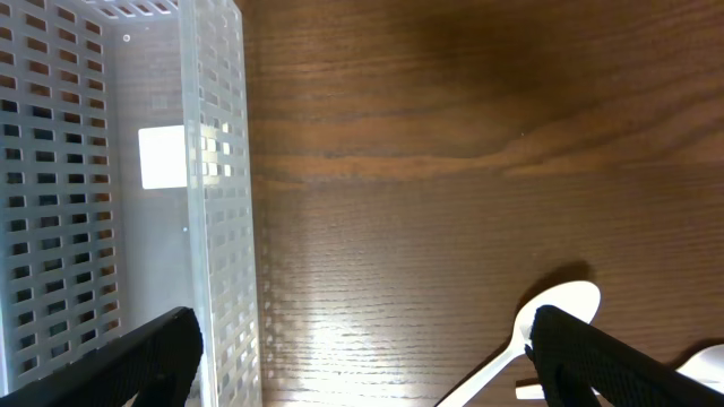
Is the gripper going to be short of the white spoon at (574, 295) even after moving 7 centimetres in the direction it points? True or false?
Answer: true
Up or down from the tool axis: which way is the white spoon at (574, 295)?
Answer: down
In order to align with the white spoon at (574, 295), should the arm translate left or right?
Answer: right
